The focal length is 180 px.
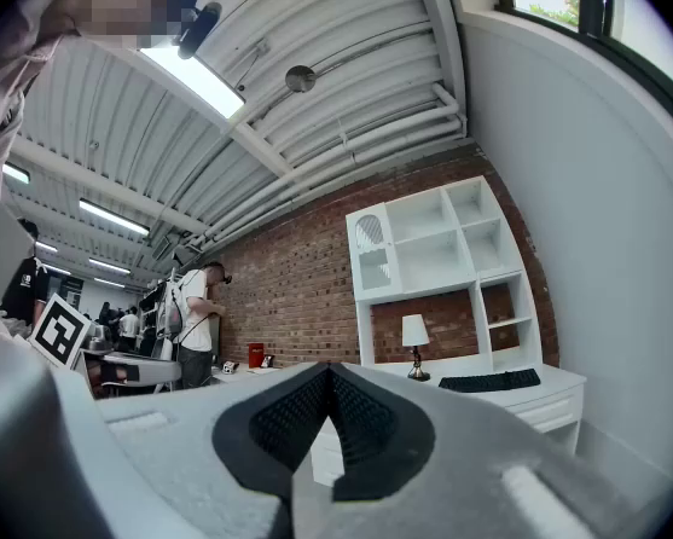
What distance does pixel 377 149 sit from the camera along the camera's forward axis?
4.706 feet

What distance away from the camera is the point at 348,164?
1.572m

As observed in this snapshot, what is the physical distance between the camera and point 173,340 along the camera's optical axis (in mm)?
1053

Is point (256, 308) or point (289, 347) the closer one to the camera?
point (289, 347)

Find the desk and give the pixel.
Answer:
(517,393)

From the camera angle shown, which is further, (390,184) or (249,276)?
(249,276)

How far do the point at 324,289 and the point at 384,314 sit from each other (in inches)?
23.37

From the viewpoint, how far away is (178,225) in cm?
235.9

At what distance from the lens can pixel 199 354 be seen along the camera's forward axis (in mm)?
1125

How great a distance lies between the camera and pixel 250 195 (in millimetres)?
2320

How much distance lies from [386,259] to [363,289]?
238 mm

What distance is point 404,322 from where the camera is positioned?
103.5 cm

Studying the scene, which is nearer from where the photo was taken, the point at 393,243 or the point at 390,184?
the point at 393,243

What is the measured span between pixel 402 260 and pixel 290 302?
1146 millimetres

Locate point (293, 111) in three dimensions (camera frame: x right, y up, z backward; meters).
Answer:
(-0.389, 1.462, -1.368)

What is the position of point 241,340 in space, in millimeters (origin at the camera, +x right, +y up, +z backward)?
(-1180, -873, -2009)

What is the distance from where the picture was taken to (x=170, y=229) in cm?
268.2

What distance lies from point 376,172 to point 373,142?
1.065 ft
